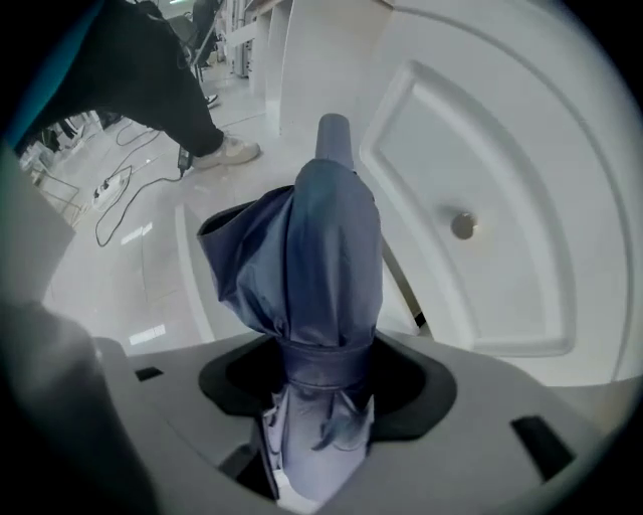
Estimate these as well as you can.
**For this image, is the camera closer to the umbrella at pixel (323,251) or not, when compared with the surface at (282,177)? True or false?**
True.

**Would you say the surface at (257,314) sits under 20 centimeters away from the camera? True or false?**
True.

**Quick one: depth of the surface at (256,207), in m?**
Approximately 0.089 meters.

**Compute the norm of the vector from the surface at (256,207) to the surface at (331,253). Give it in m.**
Approximately 0.056 meters.

